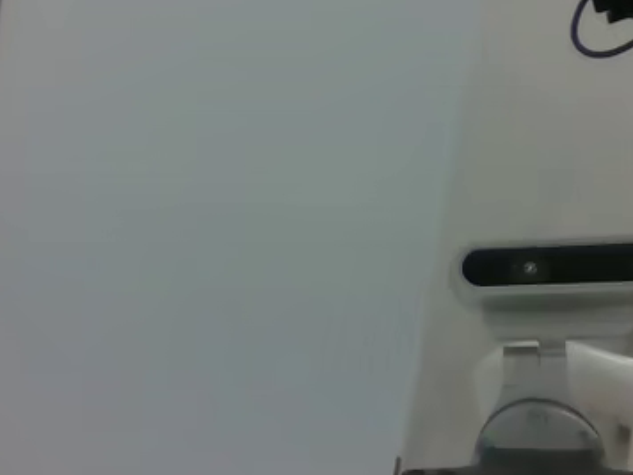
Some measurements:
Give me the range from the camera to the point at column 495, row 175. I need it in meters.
1.750 meters
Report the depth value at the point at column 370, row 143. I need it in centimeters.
83.0 centimeters
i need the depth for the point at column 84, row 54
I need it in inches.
33.5 inches
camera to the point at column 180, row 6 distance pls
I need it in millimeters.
846 millimeters
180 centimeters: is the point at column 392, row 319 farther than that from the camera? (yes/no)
no
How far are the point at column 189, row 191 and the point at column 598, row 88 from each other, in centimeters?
108.2 centimeters
